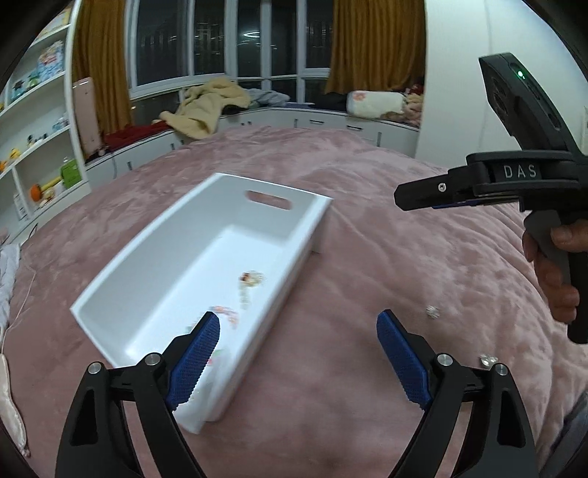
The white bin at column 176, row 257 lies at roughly 28.3 centimeters from the camera.
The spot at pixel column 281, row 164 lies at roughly 53.6 centimeters from the camera.
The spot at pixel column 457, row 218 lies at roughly 45.2 centimeters from the camera.
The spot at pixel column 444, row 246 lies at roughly 37.6 centimeters from the camera.
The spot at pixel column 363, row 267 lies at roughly 33.4 centimeters from the camera.
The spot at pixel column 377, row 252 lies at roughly 35.8 centimeters from the camera.
